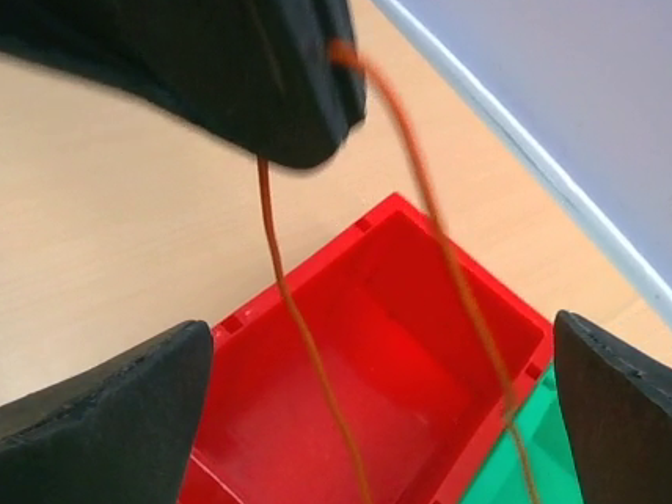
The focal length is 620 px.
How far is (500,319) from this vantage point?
319 mm

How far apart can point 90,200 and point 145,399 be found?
0.941 ft

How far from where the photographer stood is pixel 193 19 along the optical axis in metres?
0.078

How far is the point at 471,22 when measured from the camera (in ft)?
1.826

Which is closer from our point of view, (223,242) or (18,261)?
(18,261)

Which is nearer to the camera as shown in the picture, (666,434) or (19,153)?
(666,434)

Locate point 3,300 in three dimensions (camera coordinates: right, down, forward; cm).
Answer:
(-16.4, 2.4, 32.5)

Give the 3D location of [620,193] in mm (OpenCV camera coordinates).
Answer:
(234, -48, 488)

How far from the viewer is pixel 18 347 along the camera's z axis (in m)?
0.313

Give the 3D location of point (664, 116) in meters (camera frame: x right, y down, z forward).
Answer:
(0.245, -0.101, 0.439)

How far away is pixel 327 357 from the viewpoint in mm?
352

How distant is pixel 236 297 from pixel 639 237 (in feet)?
1.089

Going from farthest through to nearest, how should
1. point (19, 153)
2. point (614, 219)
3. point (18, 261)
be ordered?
point (614, 219) > point (19, 153) > point (18, 261)

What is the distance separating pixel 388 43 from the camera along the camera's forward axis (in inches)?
22.05

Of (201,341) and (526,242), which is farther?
(526,242)

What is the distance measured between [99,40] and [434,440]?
0.297 m

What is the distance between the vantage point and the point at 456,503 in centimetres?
24.2

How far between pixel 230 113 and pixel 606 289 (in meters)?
0.421

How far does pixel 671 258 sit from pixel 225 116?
471 millimetres

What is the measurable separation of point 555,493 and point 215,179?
280mm

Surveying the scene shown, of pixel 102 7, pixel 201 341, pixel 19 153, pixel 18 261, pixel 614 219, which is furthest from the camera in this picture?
pixel 614 219

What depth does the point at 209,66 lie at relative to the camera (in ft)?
0.278

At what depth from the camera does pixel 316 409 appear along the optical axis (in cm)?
33.3
